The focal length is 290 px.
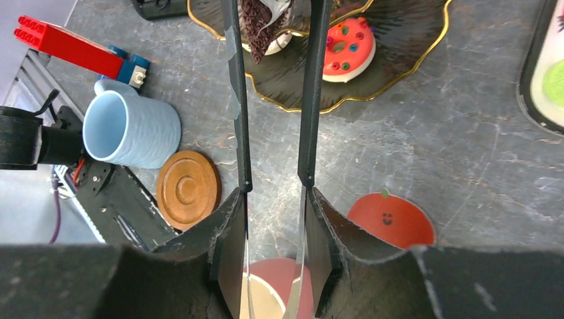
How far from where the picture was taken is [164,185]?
413 millimetres

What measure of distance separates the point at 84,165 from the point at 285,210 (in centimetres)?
38.2

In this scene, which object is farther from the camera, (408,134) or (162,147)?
(162,147)

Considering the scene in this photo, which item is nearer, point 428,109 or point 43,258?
point 43,258

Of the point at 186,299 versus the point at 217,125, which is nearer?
the point at 186,299

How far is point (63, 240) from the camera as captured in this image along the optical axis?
0.518 meters

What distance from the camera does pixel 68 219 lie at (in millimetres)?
516

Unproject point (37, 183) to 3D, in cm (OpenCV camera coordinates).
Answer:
(-48.4, 4.6, 56.8)

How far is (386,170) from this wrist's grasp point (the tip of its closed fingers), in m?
0.183

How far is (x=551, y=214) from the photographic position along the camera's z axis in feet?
0.781

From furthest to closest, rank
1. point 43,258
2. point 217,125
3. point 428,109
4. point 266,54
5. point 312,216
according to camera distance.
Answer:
1. point 217,125
2. point 266,54
3. point 428,109
4. point 312,216
5. point 43,258

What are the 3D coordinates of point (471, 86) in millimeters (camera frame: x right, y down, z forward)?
(181, -70, 269)

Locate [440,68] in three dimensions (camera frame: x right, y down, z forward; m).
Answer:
(0.158, -0.091, 0.281)

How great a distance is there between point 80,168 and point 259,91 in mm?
381

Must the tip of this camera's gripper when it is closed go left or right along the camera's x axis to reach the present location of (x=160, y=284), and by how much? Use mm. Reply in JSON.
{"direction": "left", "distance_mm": 18}

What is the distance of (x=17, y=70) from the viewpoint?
2.109ft

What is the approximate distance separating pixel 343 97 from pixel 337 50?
0.155 feet

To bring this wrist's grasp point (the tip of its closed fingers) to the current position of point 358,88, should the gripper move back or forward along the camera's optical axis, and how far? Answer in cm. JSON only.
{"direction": "forward", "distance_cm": 13.6}

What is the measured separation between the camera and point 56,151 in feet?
1.504

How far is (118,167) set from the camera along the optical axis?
1.540 feet

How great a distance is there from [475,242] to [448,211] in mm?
33

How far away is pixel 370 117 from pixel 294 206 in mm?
131

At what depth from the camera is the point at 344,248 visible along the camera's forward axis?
72 millimetres

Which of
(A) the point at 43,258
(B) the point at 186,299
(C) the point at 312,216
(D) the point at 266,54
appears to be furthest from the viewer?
(D) the point at 266,54

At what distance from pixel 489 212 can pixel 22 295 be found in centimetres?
31.3

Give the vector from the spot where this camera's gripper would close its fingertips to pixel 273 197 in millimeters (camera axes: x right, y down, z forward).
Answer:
(-7, 28, 199)

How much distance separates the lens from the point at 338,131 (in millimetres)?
320
